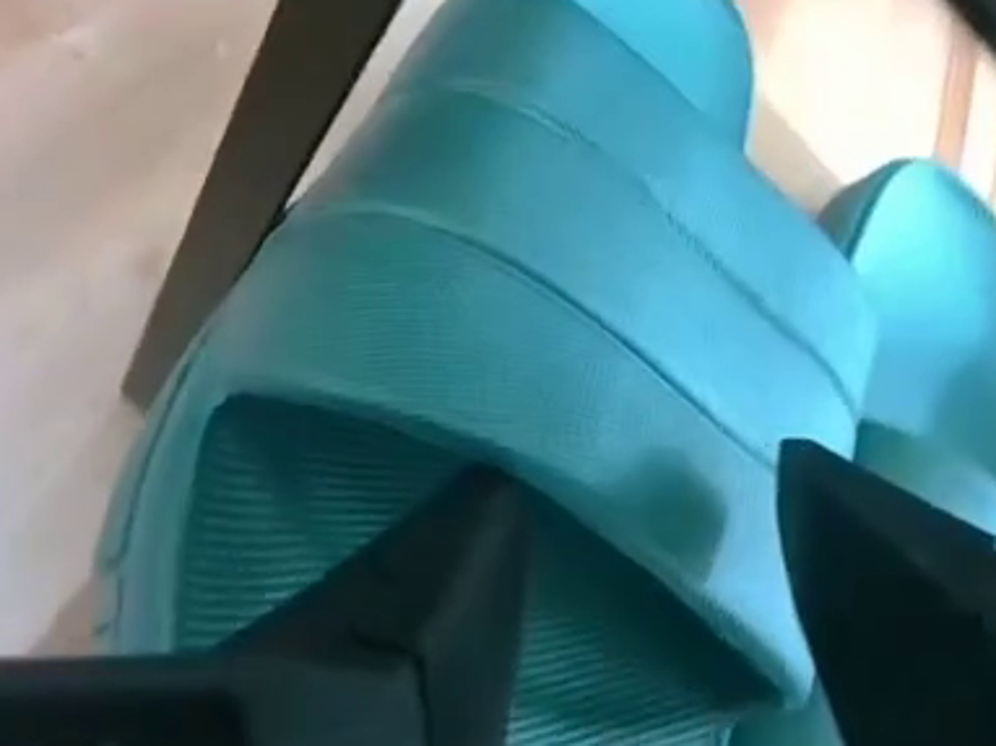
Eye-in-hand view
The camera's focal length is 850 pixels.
Prompt: Next target the teal slide at (542, 297): what gripper-frame move gets the fingertips there? Roughly is fine. Reply in plain English.
Response: The fingertips will meet the teal slide at (542, 297) after a gripper-frame move of 2cm left, 2cm up and 1cm forward.

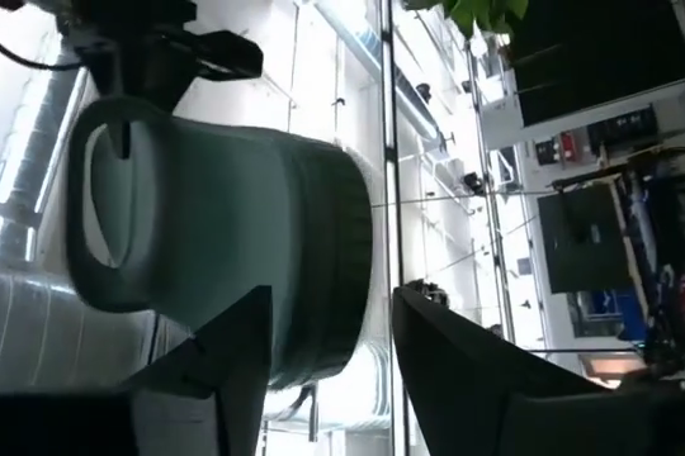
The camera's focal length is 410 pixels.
Prompt: Next target the plant at (490, 23): what gripper-frame move gets the fingertips there? Roughly is fine. Reply in plain English.
Response: The fingertips will meet the plant at (490, 23) after a gripper-frame move of 15cm right, 10cm up and 28cm forward.

